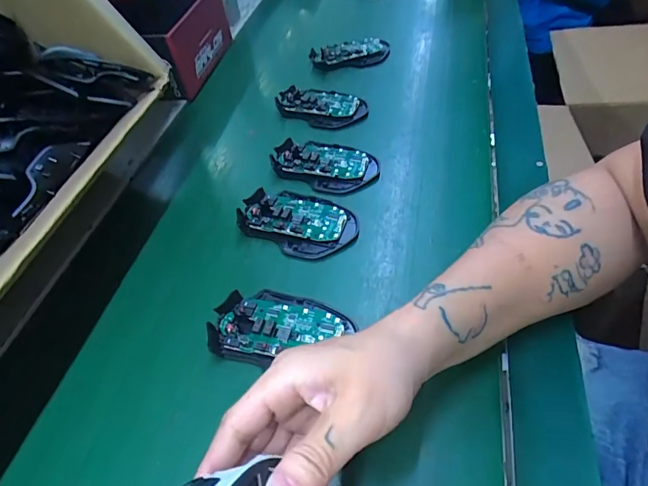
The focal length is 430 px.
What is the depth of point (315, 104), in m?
0.534
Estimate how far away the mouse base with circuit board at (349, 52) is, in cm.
62.7
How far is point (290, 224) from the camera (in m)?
0.409
